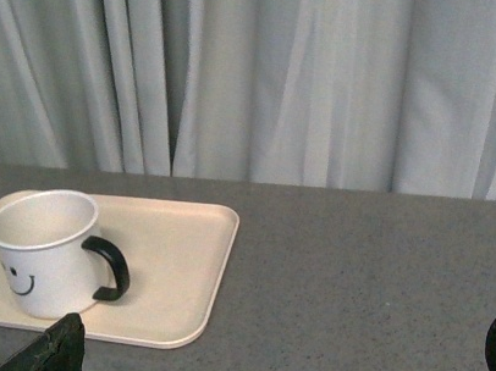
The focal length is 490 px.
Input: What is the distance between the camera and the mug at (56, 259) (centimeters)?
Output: 40cm.
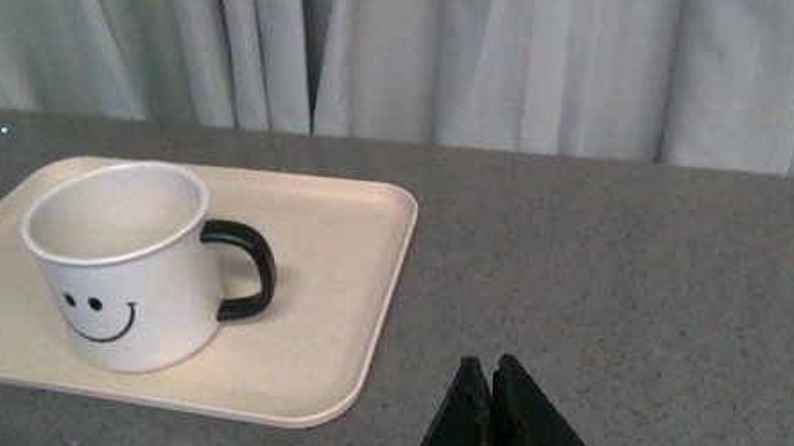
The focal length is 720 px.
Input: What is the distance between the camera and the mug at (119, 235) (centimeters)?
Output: 43cm.
